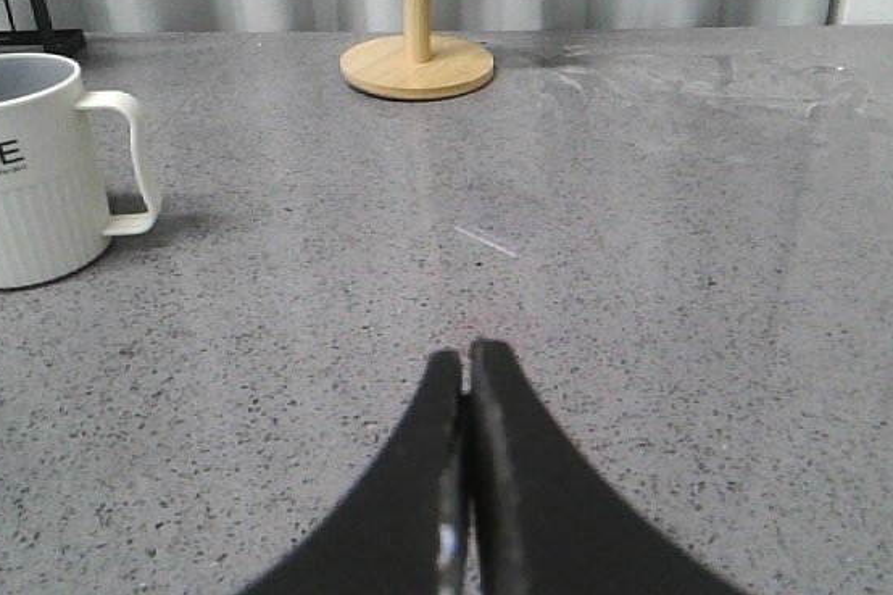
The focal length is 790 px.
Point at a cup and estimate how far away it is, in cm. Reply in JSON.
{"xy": [24, 192], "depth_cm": 37.2}
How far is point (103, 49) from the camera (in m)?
0.742
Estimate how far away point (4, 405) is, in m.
0.320
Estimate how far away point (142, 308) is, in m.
0.377
